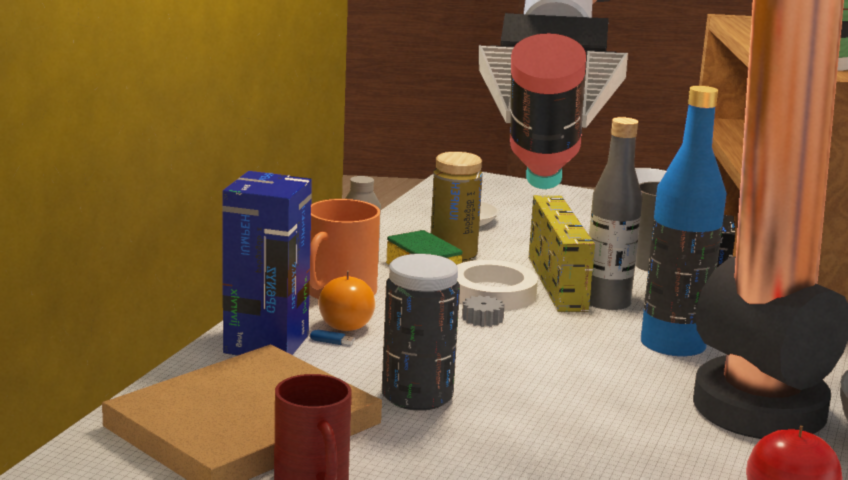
[request] closer to camera: the surface at (x=544, y=196) or the bottle at (x=684, y=235)?
[A] the surface at (x=544, y=196)
[B] the bottle at (x=684, y=235)
[reply] B
[request] More than 0.64 meters between the camera and the mug at (x=343, y=242)?
[A] No
[B] Yes
[reply] B
[request] please estimate depth for the surface at (x=463, y=20)
[A] 4.81 meters
[B] 1.06 meters
[C] 10.25 meters
[D] 2.26 meters
[reply] A
[request] The surface at (x=539, y=452) — depth?
[A] 2.10 meters
[B] 1.28 meters
[reply] B
[request] I need to know which is nearer the camera, the surface at (x=753, y=138) or the surface at (x=94, y=62).
[A] the surface at (x=94, y=62)
[B] the surface at (x=753, y=138)
[reply] B
[request] Range to the plug at (x=331, y=337)?
[A] 1.49 meters
[B] 4.51 meters
[C] 2.59 meters
[D] 0.86 meters
[reply] A
[request] Which one is less deep in the scene, the surface at (x=761, y=250) or the surface at (x=466, y=336)?
[A] the surface at (x=761, y=250)
[B] the surface at (x=466, y=336)
[reply] A
